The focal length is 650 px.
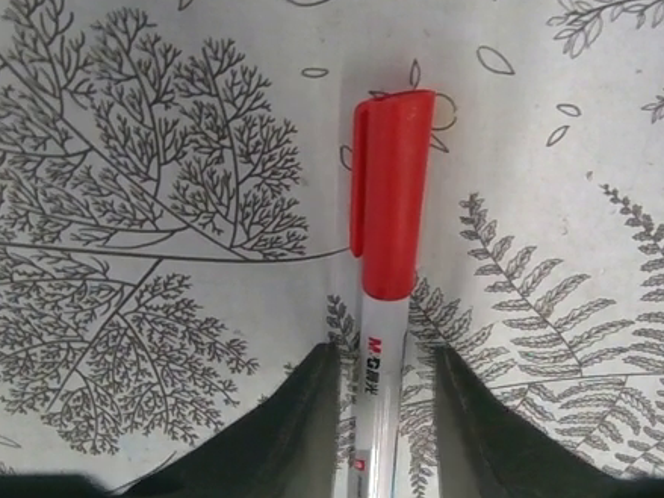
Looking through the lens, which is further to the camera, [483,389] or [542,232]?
[542,232]

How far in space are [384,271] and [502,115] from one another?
39mm

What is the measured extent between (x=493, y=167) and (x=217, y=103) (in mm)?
55

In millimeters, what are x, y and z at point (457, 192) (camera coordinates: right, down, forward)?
(26, -11, 132)

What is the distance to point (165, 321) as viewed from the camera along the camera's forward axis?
0.148 meters

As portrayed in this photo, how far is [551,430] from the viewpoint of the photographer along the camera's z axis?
160mm

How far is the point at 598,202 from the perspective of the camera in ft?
0.433

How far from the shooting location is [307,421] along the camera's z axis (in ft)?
0.318

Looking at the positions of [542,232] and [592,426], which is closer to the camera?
[542,232]

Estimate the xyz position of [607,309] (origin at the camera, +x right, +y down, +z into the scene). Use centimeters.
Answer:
(6.3, 1.4, 14.3)

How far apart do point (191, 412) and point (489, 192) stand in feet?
0.288

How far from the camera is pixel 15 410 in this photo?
0.160m

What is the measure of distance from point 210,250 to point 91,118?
0.111 ft

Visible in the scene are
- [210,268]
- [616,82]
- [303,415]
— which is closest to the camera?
[303,415]

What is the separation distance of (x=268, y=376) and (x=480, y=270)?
2.17 inches

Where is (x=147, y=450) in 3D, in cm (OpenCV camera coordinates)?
(-4.6, 5.0, 16.5)

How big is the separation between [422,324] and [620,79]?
0.066 meters

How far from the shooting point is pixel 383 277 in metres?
0.135

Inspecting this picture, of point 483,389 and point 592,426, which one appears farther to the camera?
point 592,426

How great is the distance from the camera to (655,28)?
0.382ft

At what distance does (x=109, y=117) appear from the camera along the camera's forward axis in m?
0.128

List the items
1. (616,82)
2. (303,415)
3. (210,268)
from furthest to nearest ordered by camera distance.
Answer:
(210,268) → (616,82) → (303,415)

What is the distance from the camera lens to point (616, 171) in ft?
0.423
